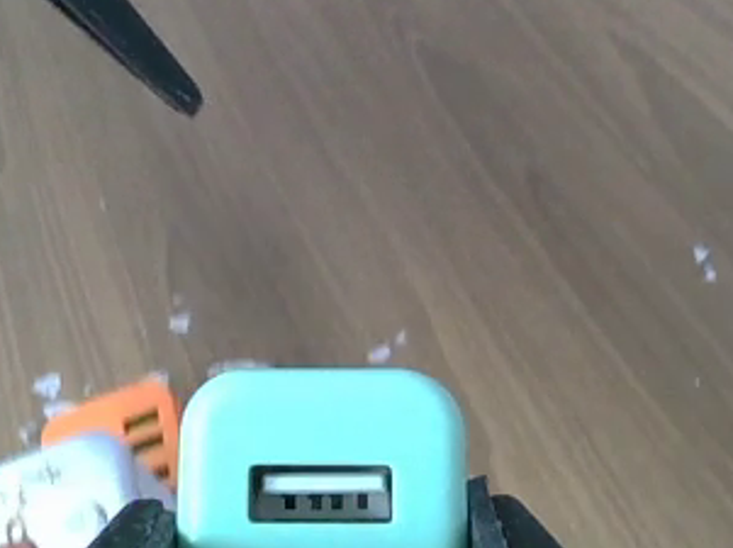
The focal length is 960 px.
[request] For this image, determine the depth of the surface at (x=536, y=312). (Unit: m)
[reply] 0.356m.
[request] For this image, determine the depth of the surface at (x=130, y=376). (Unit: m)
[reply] 0.373m.
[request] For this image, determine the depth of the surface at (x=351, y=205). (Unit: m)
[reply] 0.402m.
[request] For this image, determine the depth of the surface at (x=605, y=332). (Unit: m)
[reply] 0.347m.
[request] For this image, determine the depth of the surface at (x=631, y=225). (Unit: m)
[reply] 0.371m.
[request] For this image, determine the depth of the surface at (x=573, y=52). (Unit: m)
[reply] 0.429m.
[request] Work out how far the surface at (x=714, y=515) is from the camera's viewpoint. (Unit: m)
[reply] 0.304m.
